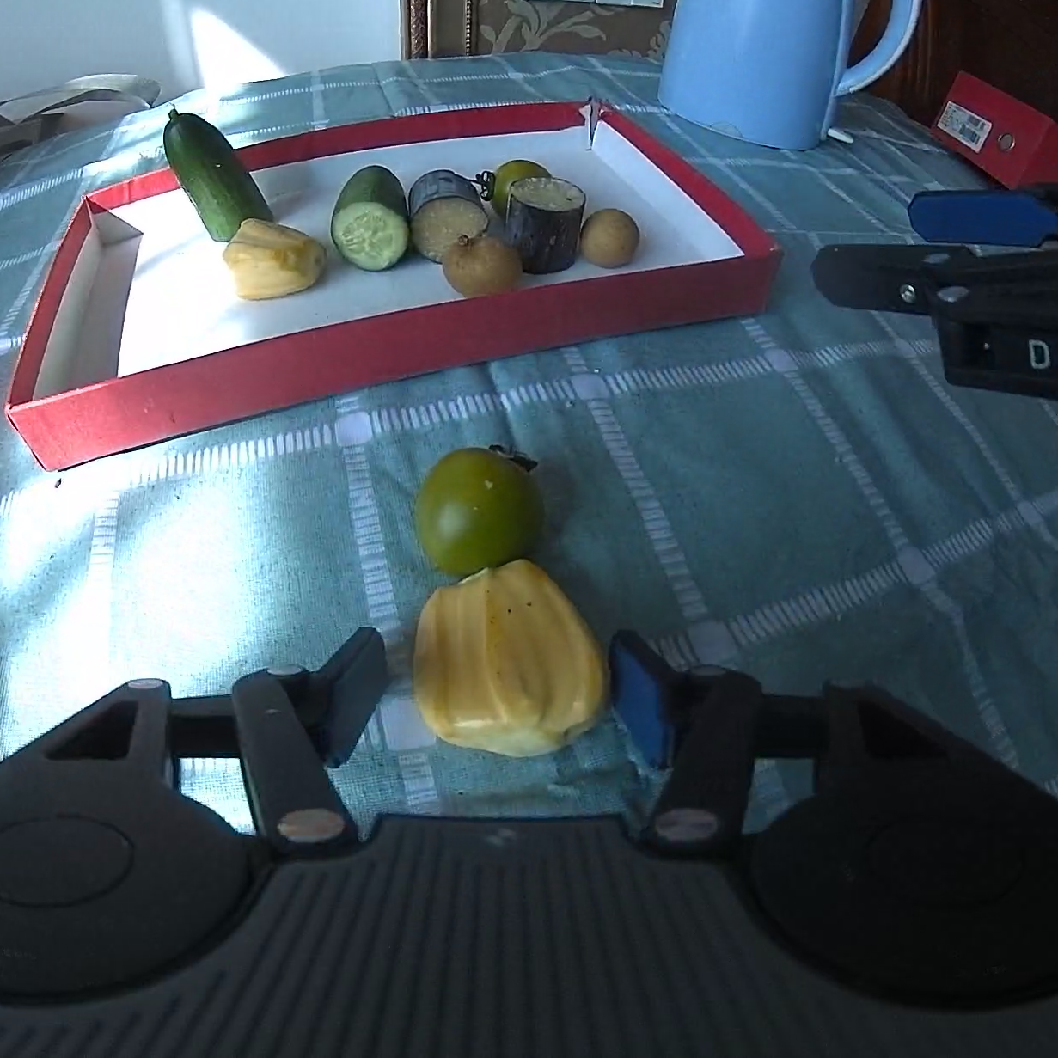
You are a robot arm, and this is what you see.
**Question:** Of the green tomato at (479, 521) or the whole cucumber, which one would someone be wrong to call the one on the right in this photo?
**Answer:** the whole cucumber

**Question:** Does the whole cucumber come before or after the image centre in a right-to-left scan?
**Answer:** after

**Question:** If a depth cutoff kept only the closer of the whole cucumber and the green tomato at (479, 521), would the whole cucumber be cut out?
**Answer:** yes

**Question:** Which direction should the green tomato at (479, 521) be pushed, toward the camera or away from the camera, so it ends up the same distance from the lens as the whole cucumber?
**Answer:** away from the camera

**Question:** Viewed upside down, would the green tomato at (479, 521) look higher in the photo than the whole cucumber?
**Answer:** yes

